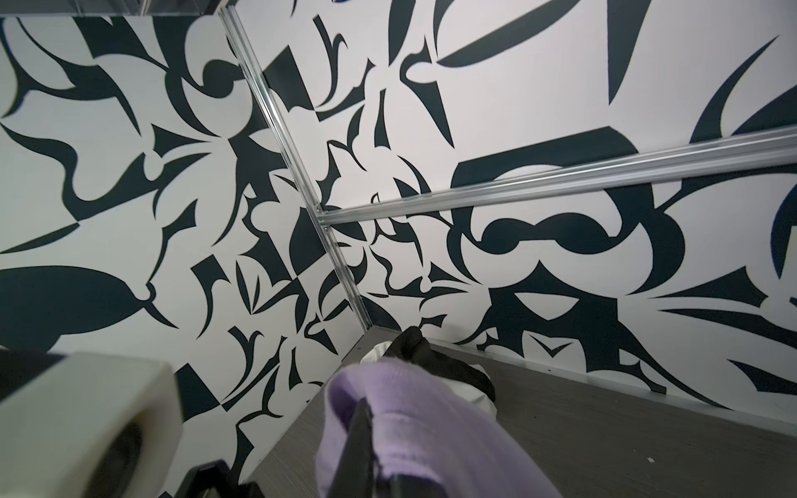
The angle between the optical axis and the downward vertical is 68°.
